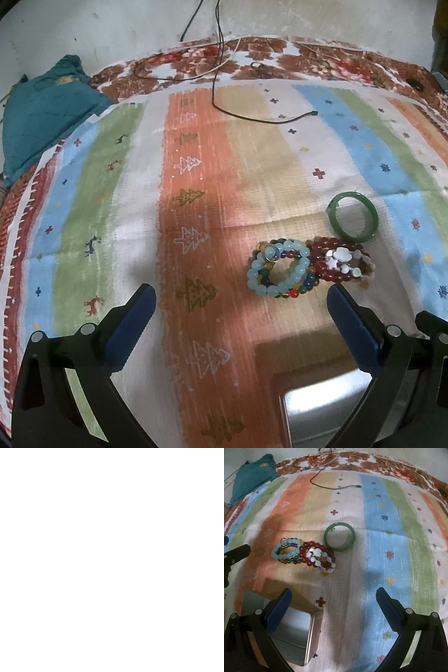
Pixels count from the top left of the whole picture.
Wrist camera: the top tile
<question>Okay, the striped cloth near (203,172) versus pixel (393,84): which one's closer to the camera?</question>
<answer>The striped cloth near (203,172)</answer>
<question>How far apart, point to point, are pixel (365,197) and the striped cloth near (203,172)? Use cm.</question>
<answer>Roughly 24.2 cm</answer>
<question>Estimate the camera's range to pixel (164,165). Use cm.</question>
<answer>Roughly 32.0 cm</answer>
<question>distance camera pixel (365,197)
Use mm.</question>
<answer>Roughly 254 mm</answer>
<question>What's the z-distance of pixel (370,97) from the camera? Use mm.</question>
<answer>Roughly 444 mm</answer>
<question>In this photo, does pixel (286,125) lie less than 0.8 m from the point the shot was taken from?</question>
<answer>Yes</answer>
